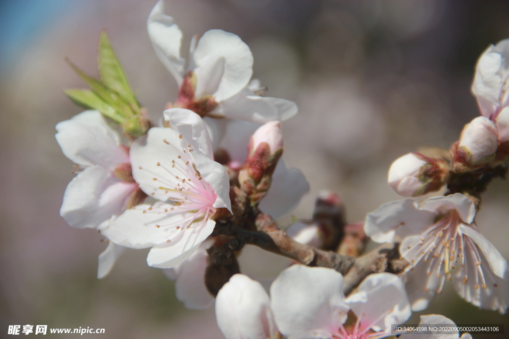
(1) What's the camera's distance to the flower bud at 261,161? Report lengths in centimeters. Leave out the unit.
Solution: 6.7
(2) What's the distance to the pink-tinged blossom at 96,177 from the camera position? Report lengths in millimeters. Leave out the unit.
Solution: 68
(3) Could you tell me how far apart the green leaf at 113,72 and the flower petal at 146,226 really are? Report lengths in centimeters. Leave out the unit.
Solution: 2.6
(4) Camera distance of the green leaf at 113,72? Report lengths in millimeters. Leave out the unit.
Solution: 74
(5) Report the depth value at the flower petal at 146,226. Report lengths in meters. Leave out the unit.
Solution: 0.066
